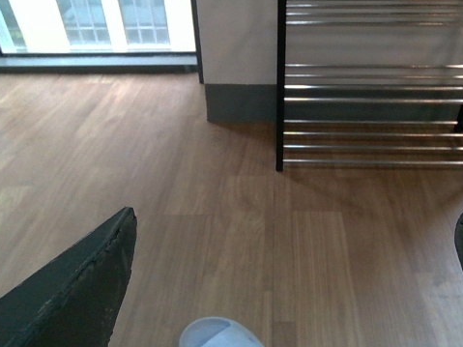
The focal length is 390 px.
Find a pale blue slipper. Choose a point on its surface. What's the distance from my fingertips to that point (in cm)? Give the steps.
Where the fingertips would meet: pixel (295, 221), depth ≈ 10.0 cm
Pale blue slipper: pixel (212, 338), depth ≈ 57.5 cm
Forward = object depth - fingertip depth = 57.5 - 10.0 = 47.5 cm
Right of the fingertips ≈ -8.7 cm
Down from the fingertips ≈ 28.4 cm
Distance = sqrt(forward^2 + right^2 + down^2) = sqrt(47.5^2 + (-8.7)^2 + 28.4^2) = 56.0 cm
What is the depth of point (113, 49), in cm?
167.3
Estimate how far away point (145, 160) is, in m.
1.001
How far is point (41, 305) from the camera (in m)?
0.064
